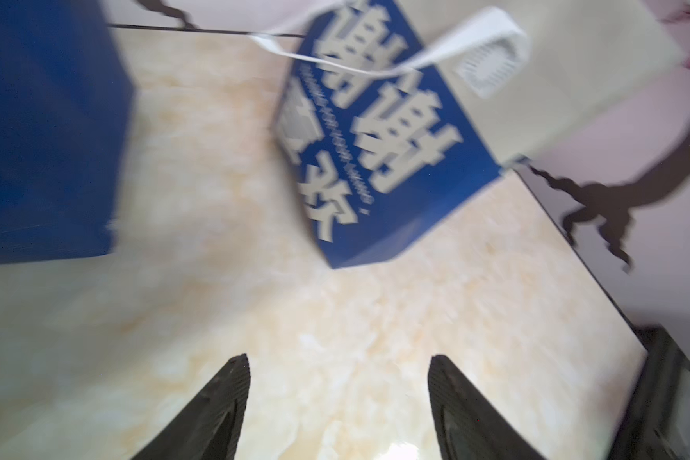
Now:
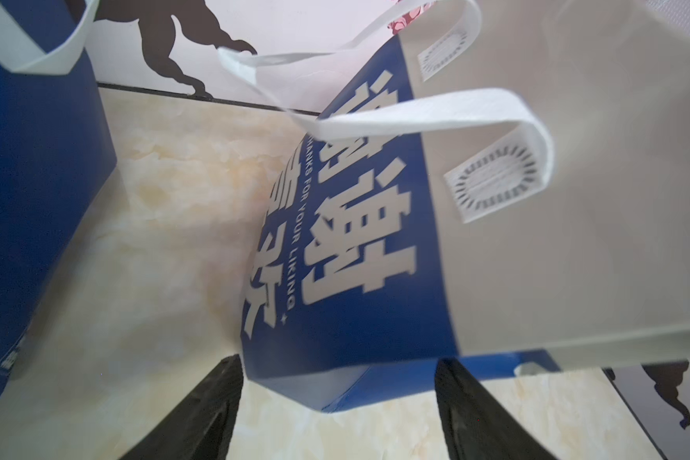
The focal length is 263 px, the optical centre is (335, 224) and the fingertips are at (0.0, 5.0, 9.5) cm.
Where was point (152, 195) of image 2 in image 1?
[170, 117]
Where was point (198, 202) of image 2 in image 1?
[209, 122]
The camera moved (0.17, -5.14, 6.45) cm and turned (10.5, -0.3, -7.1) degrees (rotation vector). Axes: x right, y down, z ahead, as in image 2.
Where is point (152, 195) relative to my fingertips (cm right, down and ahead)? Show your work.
Same point in image 1: (170, 117)
Lens distortion: small, but non-square pixels can throw off triangulation
Depth ≈ 24.9 cm
Right of the camera ≈ -17.4 cm
Down from the camera ≈ -2.6 cm
From the fingertips = (right, down, depth) - fingertips = (-17.4, -2.6, 24.9) - (0.0, 5.0, 9.5) = (-17.4, -7.6, 15.4) cm
If I closed now, would that point be between the fingertips? no
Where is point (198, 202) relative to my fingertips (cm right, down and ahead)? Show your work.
Same point in image 1: (209, 122)
Lens distortion: small, but non-square pixels can throw off triangulation
Depth ≈ 26.4 cm
Right of the camera ≈ -13.8 cm
Down from the camera ≈ -2.0 cm
From the fingertips = (right, down, depth) - fingertips = (-13.8, -2.0, 26.4) - (0.0, 5.0, 9.5) = (-13.8, -7.0, 16.9) cm
If I closed now, would that point be between the fingertips? no
